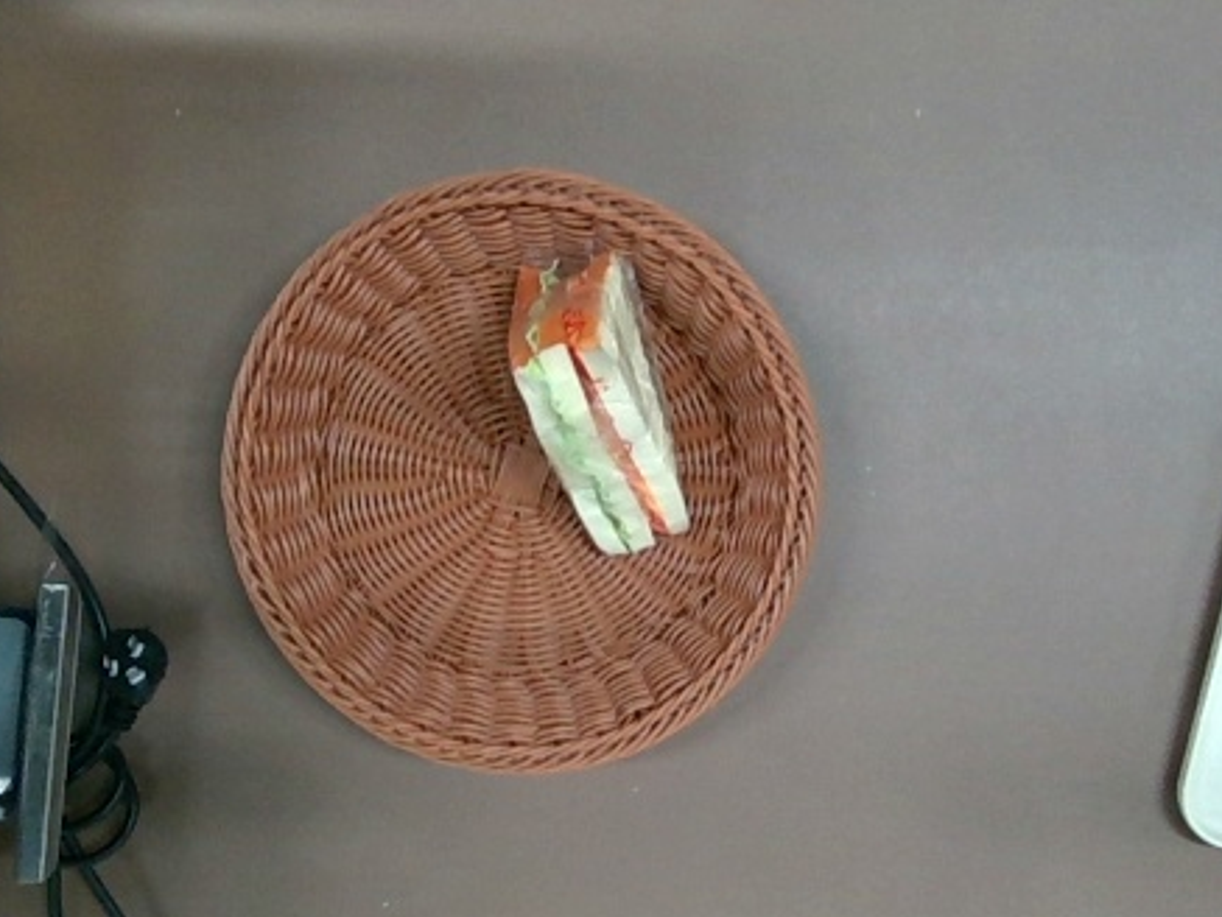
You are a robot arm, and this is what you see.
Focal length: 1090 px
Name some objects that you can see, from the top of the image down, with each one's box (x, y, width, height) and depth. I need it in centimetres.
- round wicker basket: [224, 171, 595, 601]; 56.9 cm
- wrapped sandwich: [509, 252, 179, 302]; 45.4 cm

